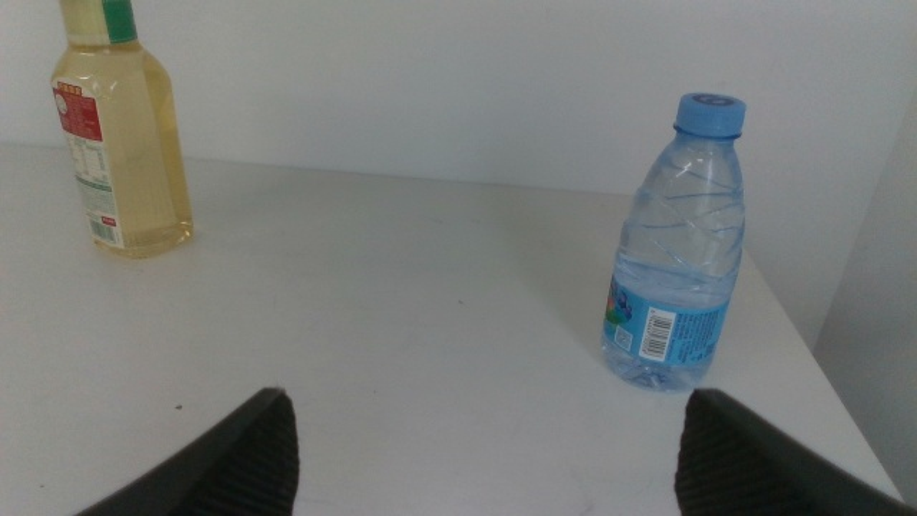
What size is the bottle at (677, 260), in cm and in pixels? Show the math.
Actual size ~ 16.8 cm
Edge pixels: (650, 389), (713, 95)
Size in the image = sqrt((713 - 650)**2 + (389 - 95)**2) = 301 px
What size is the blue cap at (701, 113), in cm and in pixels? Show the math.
Actual size ~ 3.1 cm
Edge pixels: (678, 109), (742, 121)
Size in the image = sqrt((742 - 678)**2 + (121 - 109)**2) = 65 px
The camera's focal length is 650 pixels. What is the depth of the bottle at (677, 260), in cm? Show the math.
Depth = focal length * actual size / size in the image = 650 * 16.8 / 301 = 36.3 cm
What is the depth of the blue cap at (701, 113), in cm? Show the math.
Depth = focal length * actual size / size in the image = 650 * 3.1 / 65 = 31.0 cm
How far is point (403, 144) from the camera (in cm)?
64.3
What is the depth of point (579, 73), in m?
0.598
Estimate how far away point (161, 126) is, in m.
0.447
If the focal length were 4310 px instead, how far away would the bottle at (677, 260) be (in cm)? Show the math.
Depth = focal length * actual size / size in the image = 4310 * 16.8 / 301 = 240.6 cm
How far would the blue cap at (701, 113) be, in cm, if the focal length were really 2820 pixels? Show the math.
Depth = focal length * actual size / size in the image = 2820 * 3.1 / 65 = 134.5 cm
